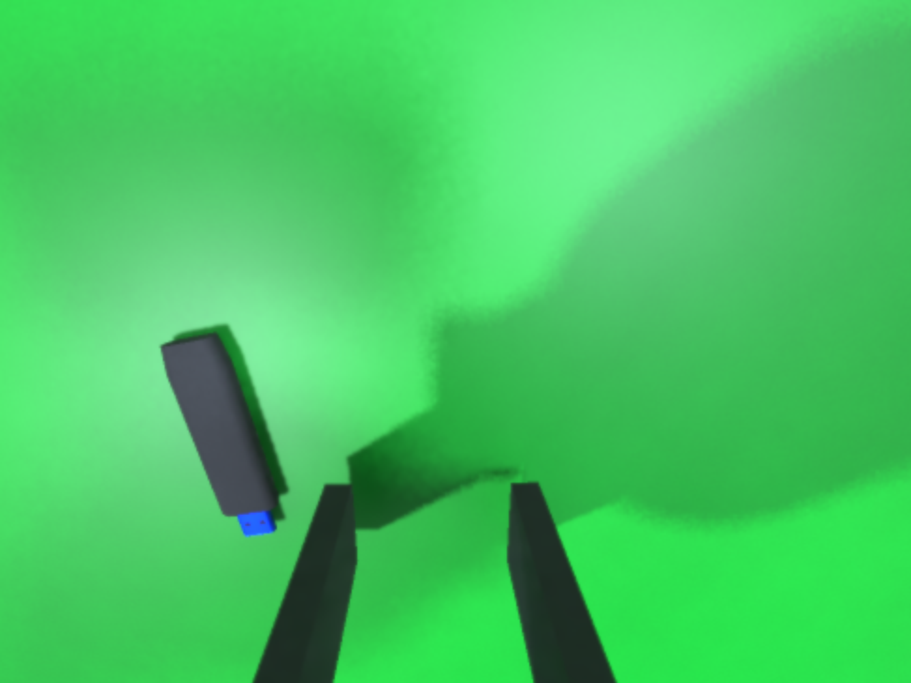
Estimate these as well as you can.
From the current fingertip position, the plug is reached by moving 45 millimetres left, 21 millimetres up and 1 millimetre forward.
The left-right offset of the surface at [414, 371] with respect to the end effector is 4 millimetres left.
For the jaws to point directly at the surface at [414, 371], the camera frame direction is up.
